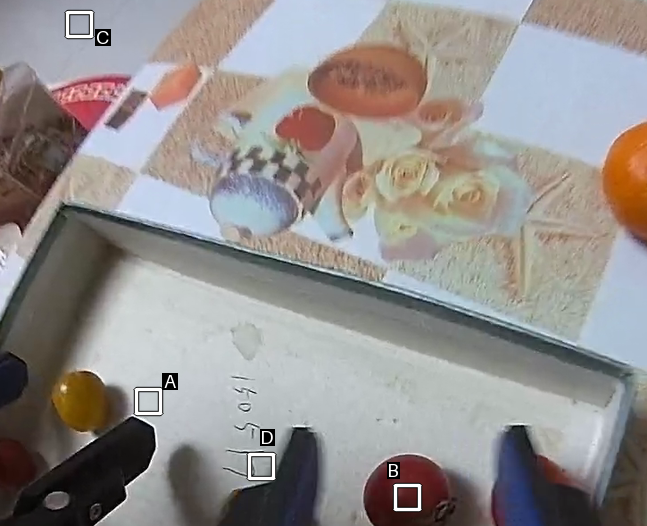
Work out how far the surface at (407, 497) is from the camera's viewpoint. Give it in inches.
5 inches

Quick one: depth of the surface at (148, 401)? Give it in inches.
7 inches

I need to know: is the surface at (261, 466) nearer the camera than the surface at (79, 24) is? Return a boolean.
True

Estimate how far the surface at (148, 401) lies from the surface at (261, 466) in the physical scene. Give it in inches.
2 inches

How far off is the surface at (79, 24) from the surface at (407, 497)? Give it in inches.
75 inches

